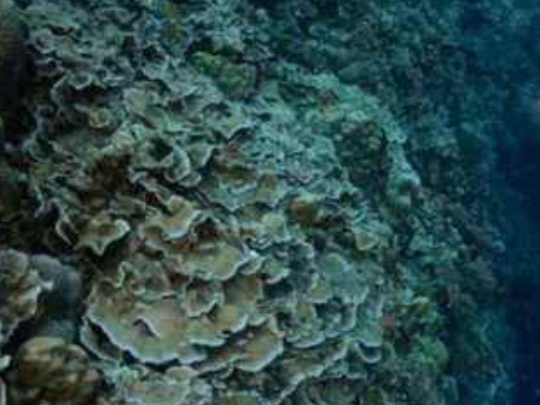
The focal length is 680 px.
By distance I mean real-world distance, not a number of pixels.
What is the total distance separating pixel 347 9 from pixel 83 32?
534cm

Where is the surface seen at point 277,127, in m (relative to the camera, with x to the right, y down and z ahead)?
(0.09, -0.72, 6.54)

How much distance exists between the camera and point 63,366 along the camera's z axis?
306 centimetres

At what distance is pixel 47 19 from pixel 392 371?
3735 mm

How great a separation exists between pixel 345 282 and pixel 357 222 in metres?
0.97

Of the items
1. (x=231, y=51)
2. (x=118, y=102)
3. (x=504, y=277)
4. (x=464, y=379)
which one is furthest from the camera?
(x=504, y=277)

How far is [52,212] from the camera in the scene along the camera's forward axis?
393cm

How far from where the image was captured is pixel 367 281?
214 inches

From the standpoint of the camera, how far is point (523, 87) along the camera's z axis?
1593cm

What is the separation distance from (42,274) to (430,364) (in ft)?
12.8

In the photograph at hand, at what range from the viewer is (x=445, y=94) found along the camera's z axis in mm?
11860

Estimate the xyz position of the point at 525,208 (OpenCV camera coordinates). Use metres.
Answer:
(6.23, 0.15, 15.99)

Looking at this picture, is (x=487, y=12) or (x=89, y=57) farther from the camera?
(x=487, y=12)

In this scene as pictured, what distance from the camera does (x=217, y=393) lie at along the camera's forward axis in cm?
360

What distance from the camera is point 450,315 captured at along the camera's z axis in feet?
26.2

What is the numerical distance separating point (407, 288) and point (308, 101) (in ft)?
7.99

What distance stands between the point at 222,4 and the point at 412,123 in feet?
12.0

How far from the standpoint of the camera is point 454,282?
799 centimetres

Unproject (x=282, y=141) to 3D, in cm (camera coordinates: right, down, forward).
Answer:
(13, -55, 615)

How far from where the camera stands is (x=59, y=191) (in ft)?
13.3

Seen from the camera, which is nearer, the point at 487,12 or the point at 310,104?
the point at 310,104

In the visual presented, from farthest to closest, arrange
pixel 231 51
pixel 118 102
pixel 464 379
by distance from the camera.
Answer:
pixel 464 379
pixel 231 51
pixel 118 102
